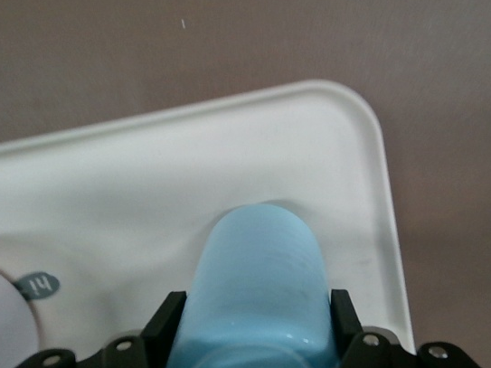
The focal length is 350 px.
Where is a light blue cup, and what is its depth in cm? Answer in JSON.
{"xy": [255, 326], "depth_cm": 11.0}
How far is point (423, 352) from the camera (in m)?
0.105
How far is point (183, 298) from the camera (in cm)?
15.6
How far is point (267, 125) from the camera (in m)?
0.185
